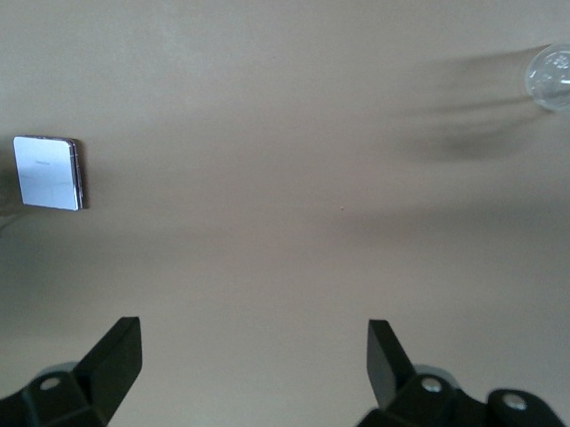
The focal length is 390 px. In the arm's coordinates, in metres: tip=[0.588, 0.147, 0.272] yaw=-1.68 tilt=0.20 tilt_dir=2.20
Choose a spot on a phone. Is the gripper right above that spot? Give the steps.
Phone: pixel (49, 177)
Where the gripper would land: (307, 181)
Offset right in the image ~ -0.305 m
Offset up in the image ~ 0.005 m
Image right, in the arm's axes = (cos(yaw), sin(yaw)) = (cos(-1.68), sin(-1.68)) = (-0.109, -0.994)
Image up, in the arm's axes = (-sin(yaw), cos(yaw)) = (0.994, -0.109)
Move = offset right * image right + offset up * image up = -0.305 * (-0.109, -0.994) + 0.005 * (0.994, -0.109) = (0.038, 0.303) m
Goal = tip + move = (0.588, 0.147) + (0.038, 0.303) = (0.626, 0.450) m
Distance to move = sqrt(0.038**2 + 0.303**2) = 0.305 m
Lined up (within 0.02 m)? 0.305 >= 0.02, so no
